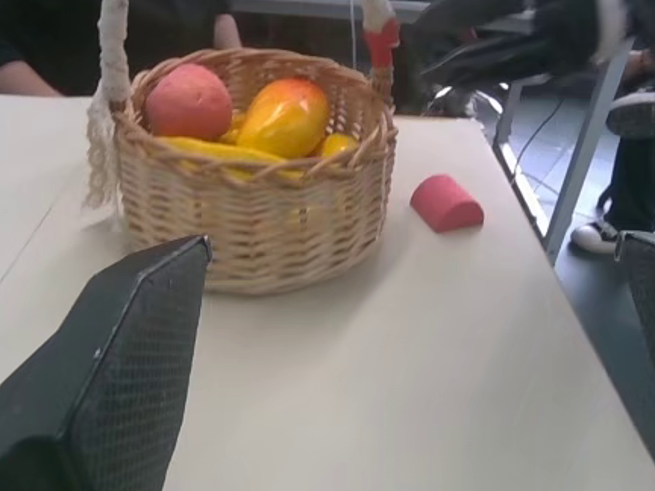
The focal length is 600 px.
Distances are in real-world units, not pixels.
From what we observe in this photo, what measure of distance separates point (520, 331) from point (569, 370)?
0.042 meters

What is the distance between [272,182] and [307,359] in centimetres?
11.0

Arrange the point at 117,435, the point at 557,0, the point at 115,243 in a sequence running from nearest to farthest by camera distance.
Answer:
the point at 117,435
the point at 557,0
the point at 115,243

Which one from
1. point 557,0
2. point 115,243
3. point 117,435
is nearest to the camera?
point 117,435

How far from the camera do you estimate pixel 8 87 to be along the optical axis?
2.833 feet

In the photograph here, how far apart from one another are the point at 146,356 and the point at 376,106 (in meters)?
0.403

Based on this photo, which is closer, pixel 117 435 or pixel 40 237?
pixel 117 435

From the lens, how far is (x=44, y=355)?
66 millimetres

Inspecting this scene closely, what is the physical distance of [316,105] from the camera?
0.478m

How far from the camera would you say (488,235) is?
0.515 metres

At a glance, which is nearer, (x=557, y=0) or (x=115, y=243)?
(x=557, y=0)

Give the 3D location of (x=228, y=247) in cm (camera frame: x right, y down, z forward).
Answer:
(-6.3, 0.1, 38.4)

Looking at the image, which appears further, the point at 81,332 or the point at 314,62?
the point at 314,62

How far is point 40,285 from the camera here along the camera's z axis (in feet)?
1.367

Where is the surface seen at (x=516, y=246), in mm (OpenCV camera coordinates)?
(161, 0, 507)

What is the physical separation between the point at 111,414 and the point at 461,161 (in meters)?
0.597

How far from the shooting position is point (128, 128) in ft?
1.216

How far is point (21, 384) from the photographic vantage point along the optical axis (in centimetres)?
6.3

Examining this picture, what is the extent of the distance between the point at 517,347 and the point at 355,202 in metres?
0.147

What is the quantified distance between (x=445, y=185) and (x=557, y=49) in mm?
202

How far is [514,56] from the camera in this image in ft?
1.116

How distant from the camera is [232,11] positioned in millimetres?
1053

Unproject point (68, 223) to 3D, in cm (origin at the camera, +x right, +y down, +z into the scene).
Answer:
(-20.5, -1.8, 48.0)
